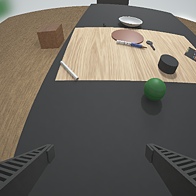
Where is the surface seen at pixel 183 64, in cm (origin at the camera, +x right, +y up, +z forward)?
(22.8, 8.7, 29.3)

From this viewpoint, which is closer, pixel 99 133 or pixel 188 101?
pixel 99 133

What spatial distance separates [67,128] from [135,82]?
15.3 centimetres

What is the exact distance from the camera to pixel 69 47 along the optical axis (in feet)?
1.10

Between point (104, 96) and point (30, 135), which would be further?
point (104, 96)

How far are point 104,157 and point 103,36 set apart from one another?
0.34 metres

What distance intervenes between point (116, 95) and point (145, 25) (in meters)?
0.39

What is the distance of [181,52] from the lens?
0.33m

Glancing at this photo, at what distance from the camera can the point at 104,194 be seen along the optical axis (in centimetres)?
13.5

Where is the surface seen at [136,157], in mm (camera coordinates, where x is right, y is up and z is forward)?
(53, -83, 165)

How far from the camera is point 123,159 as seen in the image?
164 mm

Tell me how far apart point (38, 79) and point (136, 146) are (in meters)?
1.62

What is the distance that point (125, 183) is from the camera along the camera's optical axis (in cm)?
14.4

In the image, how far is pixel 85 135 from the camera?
188 millimetres

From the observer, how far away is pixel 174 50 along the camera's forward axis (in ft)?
1.10

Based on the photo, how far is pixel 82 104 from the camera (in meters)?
0.22

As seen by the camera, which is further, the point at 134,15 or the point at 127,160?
the point at 134,15
